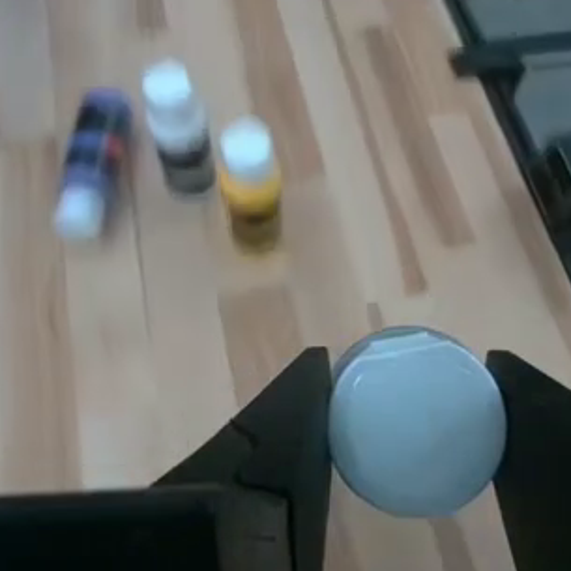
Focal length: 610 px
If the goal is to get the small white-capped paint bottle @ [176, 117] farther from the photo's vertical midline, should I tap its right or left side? Right.
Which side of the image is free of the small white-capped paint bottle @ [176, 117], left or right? Right.
